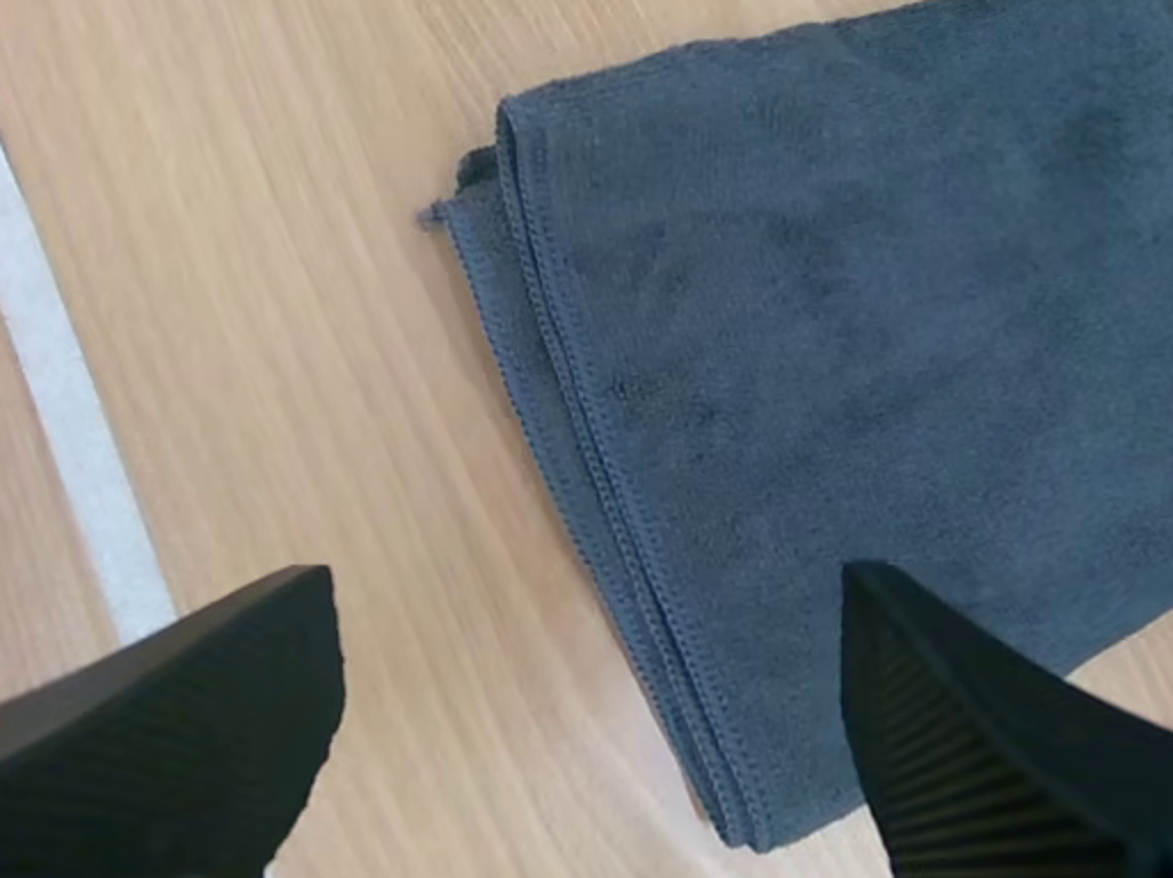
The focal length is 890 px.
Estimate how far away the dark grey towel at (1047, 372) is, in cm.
26.3
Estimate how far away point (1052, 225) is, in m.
0.271
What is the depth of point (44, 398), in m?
0.194
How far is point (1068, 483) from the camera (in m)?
0.253
